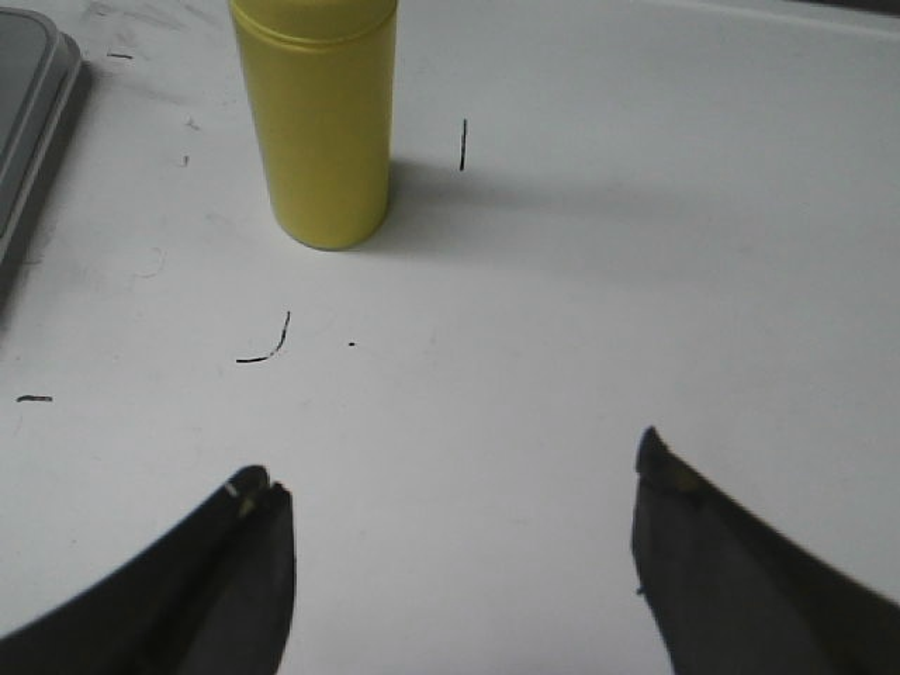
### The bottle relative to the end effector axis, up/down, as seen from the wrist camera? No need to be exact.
Up 45mm

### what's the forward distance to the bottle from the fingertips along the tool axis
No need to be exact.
Around 199mm

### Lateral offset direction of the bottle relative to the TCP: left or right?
Left

